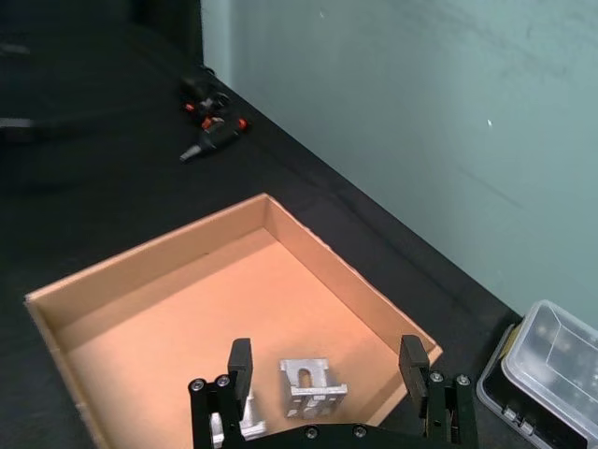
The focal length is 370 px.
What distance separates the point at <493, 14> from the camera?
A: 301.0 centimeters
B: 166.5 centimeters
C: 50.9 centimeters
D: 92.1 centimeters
C
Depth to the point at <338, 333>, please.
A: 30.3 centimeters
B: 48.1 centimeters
A
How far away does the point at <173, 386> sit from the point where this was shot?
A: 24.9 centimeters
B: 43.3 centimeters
A
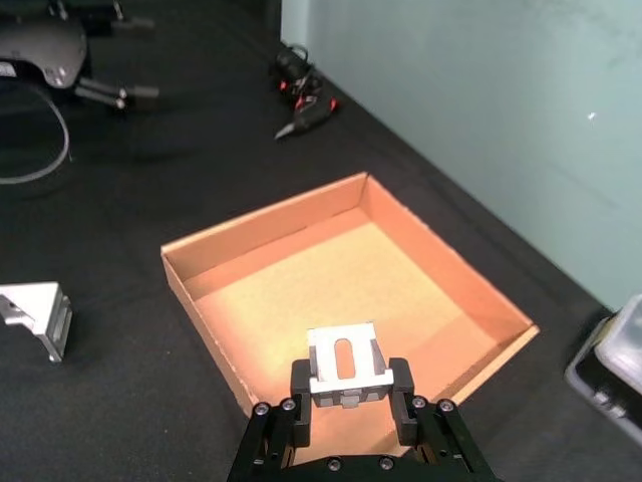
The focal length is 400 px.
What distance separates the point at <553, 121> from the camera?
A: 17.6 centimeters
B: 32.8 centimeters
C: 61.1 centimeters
C
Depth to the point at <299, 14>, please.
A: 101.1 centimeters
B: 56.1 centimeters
A
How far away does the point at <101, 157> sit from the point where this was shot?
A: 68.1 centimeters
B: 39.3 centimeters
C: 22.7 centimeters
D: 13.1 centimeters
B
